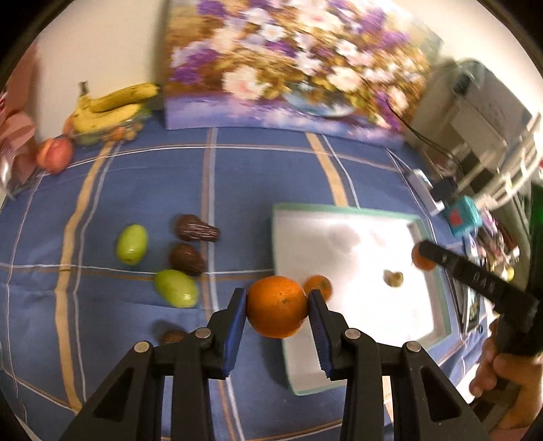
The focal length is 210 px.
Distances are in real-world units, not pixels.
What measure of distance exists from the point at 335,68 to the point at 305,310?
1.408 feet

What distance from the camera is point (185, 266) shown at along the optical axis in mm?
213

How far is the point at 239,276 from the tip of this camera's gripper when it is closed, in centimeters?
12.2

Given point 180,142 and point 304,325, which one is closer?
point 304,325

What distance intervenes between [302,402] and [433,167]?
728 mm

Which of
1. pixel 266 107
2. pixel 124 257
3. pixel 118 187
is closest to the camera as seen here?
pixel 124 257

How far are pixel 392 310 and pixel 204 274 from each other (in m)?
0.268

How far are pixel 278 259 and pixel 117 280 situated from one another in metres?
0.212

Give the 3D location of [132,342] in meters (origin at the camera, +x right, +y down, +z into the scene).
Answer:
(-0.163, 0.120, 0.176)

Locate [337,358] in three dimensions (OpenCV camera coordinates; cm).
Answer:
(2.3, 4.3, 6.4)

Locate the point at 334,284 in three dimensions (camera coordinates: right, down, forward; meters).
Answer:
(0.080, 0.061, 0.262)

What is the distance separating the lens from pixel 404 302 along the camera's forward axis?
0.270 metres

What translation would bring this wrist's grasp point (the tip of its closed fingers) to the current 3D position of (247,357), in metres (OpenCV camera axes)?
(-0.030, 0.097, 0.072)

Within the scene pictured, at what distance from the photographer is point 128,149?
11.63 inches

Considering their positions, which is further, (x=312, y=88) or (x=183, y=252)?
(x=312, y=88)

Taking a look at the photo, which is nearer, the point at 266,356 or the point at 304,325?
the point at 266,356

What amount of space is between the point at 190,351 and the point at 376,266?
29.3cm

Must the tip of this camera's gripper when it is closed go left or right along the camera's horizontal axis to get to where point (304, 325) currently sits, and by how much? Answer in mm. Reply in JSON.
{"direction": "right", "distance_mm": 36}

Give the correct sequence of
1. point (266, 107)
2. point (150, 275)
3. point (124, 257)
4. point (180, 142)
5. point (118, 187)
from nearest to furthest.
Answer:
point (124, 257), point (150, 275), point (118, 187), point (180, 142), point (266, 107)

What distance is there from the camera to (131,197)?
10.04 inches

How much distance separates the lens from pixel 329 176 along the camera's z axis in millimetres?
347

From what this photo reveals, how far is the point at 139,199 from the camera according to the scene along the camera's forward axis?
257 mm

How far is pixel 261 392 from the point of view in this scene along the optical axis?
0.185m

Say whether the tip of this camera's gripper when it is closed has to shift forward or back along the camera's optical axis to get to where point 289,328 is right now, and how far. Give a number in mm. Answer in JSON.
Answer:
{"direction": "back", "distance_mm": 25}

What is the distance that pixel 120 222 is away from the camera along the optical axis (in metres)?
0.235

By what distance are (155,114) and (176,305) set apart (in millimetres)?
425

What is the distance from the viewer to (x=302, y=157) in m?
0.359
